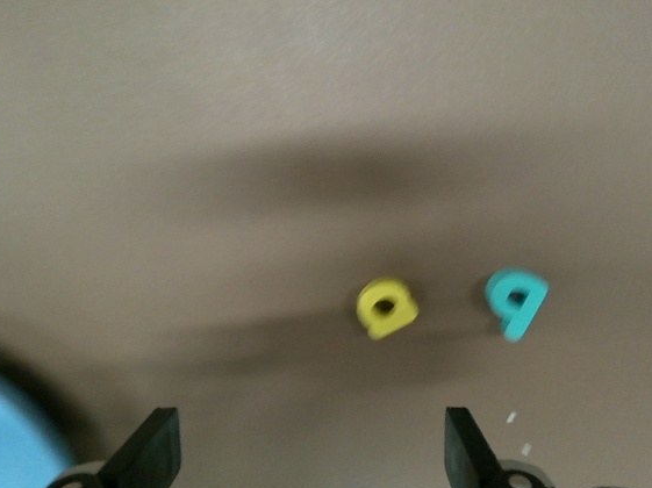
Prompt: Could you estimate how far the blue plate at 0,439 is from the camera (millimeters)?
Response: It's about 233 mm away.

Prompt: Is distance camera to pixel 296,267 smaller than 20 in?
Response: Yes.

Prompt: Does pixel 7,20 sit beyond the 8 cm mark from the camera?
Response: Yes.

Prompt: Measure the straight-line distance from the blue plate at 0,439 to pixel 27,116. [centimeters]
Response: Close to 16.3 cm.

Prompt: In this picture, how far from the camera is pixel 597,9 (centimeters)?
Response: 17.9 cm or so.

